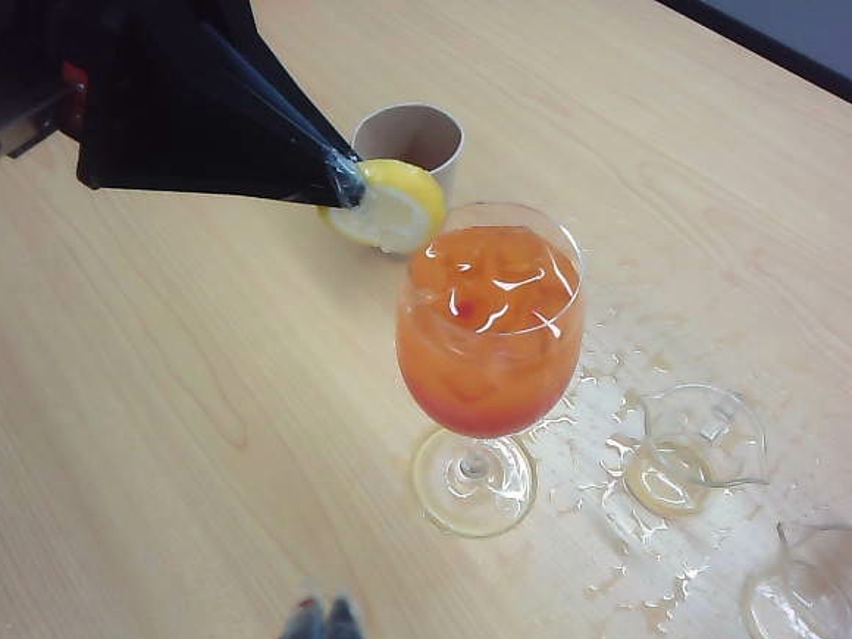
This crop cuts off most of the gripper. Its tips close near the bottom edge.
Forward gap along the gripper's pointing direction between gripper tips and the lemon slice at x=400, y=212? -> 15.1 centimetres
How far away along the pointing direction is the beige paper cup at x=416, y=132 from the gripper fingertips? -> 42.5 centimetres
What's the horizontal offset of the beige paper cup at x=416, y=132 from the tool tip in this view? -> right by 1.9 centimetres
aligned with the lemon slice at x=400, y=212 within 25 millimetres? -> yes
